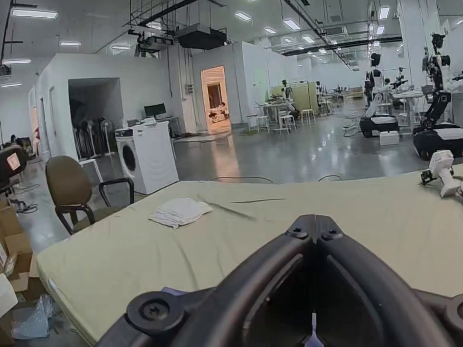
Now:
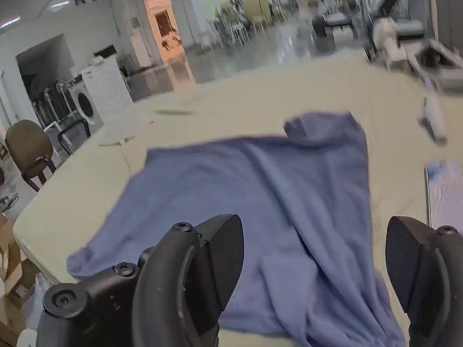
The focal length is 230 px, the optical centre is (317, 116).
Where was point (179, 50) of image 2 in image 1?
[226, 125]
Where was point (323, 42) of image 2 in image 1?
[369, 142]
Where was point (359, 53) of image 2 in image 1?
[415, 177]
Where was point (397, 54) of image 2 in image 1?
[451, 185]
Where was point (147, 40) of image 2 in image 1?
[197, 109]
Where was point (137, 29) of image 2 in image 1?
[189, 96]
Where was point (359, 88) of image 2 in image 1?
[415, 218]
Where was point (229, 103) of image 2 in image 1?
[289, 215]
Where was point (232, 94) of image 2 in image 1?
[291, 205]
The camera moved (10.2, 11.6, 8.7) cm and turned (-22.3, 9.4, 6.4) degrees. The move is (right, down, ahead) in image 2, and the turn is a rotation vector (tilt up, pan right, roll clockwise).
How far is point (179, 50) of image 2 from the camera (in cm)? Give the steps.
Same point in image 1: (226, 125)
Lens distortion: too large to triangulate
Estimated depth ≈ 648.6 cm
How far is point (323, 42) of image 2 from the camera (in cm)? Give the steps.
Same point in image 1: (369, 142)
Lens distortion: small
With the camera's turn undone = (369, 142) rotated by (22.3, -9.4, -6.4) degrees = (329, 47)
Disparity in x = 329 - 323 = 6 px, too small to triangulate
Estimated depth ≈ 380.1 cm
